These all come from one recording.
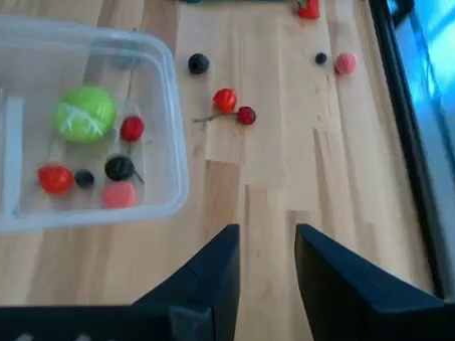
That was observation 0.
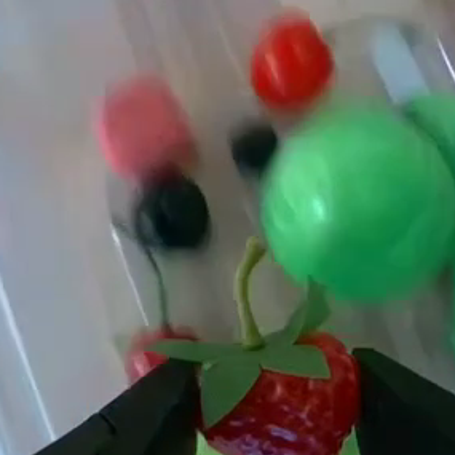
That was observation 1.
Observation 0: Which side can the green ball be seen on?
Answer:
left
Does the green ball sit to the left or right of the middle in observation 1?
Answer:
right
